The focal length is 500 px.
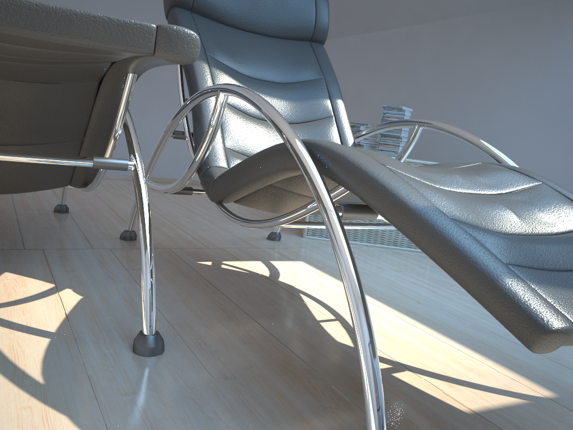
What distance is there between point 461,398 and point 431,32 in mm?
3118

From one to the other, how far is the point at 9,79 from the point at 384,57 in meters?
3.41

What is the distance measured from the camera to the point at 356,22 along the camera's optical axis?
13.8ft

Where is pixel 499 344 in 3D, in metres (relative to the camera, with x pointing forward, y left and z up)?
(1.54, -0.66, -0.40)

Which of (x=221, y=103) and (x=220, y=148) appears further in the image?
(x=220, y=148)

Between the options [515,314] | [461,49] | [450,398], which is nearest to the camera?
[515,314]

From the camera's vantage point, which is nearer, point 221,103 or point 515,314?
point 515,314

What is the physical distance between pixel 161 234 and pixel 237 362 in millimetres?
1345

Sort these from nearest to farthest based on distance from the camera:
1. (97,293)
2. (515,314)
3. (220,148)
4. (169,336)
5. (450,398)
(515,314) < (450,398) < (169,336) < (97,293) < (220,148)

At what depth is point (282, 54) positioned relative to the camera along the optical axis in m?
2.09

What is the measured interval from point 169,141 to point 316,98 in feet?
8.77

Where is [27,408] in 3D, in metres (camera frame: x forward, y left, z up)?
(0.91, 0.48, -0.35)

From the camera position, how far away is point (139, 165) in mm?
1321

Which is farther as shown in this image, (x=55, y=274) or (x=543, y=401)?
(x=55, y=274)

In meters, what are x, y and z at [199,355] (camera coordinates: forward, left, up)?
(1.20, 0.21, -0.34)

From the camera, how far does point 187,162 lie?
4546 millimetres

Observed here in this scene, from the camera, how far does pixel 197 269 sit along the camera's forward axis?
1919 mm

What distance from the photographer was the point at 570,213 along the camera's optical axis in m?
1.12

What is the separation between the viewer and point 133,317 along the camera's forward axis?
4.55 ft

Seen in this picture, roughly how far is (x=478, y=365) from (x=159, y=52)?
1.15 metres

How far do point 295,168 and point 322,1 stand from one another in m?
1.39

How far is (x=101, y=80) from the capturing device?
1362 mm

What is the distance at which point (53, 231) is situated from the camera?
2216 mm
